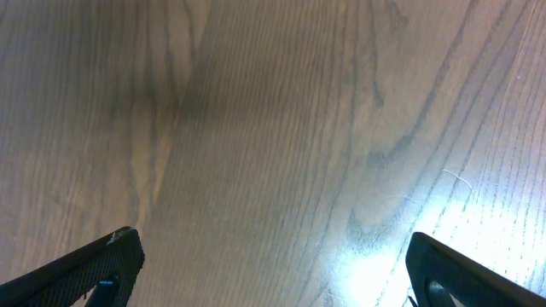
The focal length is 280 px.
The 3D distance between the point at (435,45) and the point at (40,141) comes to 392 mm.
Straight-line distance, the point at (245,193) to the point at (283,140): 62 mm.
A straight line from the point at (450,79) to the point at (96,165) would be 345 mm long.
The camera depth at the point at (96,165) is 274 mm.
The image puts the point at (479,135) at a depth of 246 mm.
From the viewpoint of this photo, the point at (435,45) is 246 mm away.
